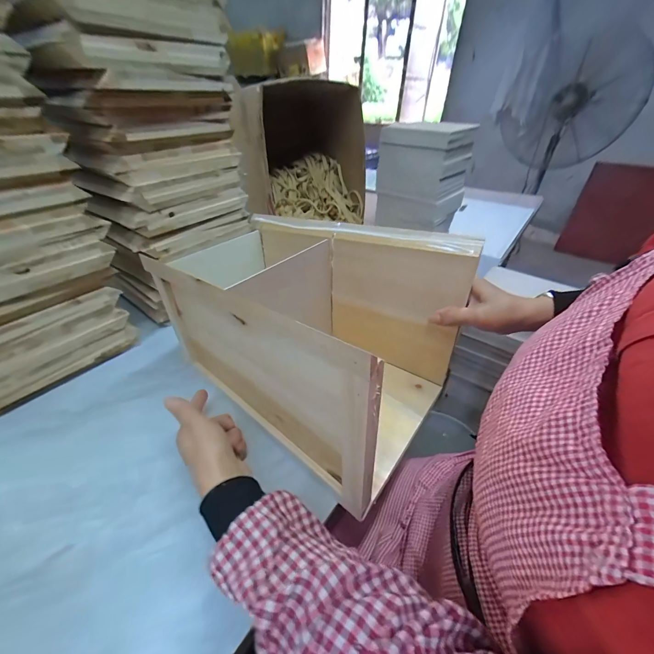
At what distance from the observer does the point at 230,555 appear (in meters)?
0.231

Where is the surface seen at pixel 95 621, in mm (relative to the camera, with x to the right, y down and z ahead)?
(-208, 264, 271)

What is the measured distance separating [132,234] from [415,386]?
519mm

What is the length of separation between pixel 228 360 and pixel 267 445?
0.410 feet

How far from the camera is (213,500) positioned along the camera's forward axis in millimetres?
281

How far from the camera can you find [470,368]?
725mm

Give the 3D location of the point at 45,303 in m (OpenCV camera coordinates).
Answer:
(-0.397, -0.033, 0.425)

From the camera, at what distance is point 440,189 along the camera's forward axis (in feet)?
2.394

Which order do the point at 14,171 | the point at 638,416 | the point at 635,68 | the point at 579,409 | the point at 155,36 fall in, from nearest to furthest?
the point at 638,416 → the point at 579,409 → the point at 14,171 → the point at 155,36 → the point at 635,68

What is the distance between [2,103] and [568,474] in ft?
1.951

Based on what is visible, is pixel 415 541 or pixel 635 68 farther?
pixel 635 68

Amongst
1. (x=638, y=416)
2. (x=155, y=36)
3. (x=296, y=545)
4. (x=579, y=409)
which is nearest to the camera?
(x=638, y=416)

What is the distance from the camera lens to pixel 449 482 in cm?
41.2

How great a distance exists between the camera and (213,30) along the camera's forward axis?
443 mm

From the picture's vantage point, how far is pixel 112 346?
520mm

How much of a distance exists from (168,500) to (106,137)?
47.0cm

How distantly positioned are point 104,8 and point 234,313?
380 mm

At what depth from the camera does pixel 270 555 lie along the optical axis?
224mm

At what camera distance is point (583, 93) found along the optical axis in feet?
4.624

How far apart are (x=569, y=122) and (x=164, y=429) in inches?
81.73

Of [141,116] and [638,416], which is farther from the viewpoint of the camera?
[141,116]

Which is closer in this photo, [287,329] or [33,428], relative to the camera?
[287,329]

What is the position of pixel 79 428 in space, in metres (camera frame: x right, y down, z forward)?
(-0.350, 0.143, 0.425)
